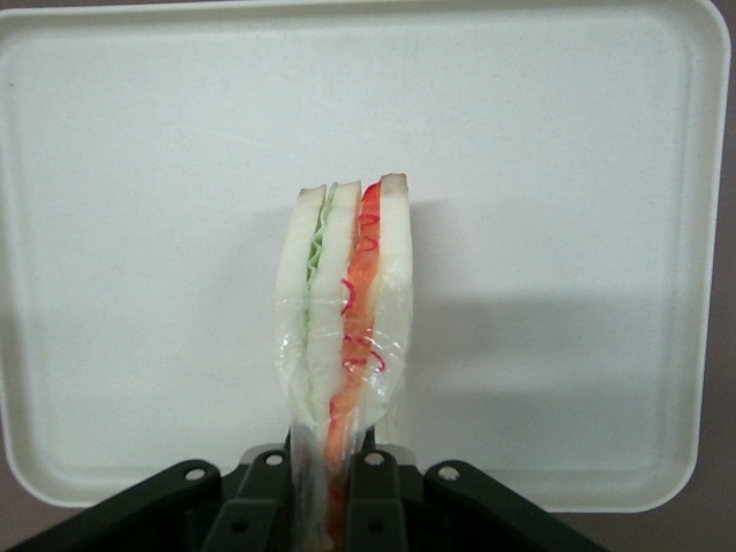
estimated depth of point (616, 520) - 25.2 cm
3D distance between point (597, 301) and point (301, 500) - 18.8 cm
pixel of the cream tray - (139, 151)
